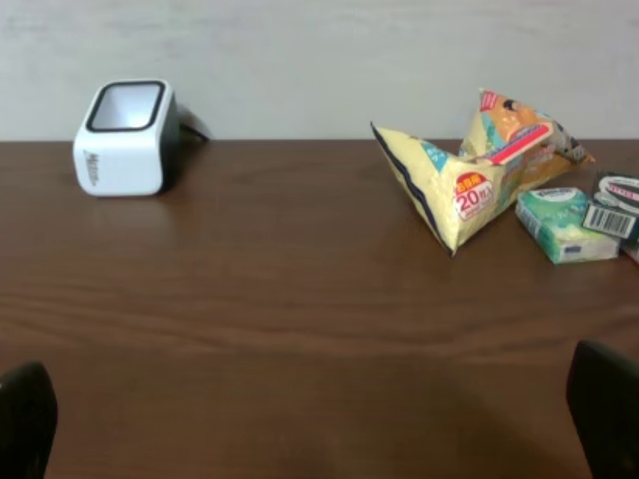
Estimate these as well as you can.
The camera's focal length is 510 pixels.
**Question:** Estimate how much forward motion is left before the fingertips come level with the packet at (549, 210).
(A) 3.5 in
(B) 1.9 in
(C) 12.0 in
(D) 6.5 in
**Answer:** C

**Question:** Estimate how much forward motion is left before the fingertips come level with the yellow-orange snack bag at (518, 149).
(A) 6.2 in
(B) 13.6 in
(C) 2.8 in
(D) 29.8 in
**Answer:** B

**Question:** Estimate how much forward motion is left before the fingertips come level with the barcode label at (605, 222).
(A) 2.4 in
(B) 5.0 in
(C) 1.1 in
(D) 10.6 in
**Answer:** D

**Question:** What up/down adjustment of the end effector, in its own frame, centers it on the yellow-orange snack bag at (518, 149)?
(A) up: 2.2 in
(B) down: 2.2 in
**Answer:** B

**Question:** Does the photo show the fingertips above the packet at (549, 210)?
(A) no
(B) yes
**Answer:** A

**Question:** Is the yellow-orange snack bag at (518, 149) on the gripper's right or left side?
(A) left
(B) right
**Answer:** B

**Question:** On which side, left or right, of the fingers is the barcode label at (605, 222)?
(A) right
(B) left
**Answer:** A

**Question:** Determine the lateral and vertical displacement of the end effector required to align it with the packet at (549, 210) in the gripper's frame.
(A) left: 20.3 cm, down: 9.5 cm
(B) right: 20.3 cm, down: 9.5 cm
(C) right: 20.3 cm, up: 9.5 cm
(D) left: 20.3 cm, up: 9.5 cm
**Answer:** B

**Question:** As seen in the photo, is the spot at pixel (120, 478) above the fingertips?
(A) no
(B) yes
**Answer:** A

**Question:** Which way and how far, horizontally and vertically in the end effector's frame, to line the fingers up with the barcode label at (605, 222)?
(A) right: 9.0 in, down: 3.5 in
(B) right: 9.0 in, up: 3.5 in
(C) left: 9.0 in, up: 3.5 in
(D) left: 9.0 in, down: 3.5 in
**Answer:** A

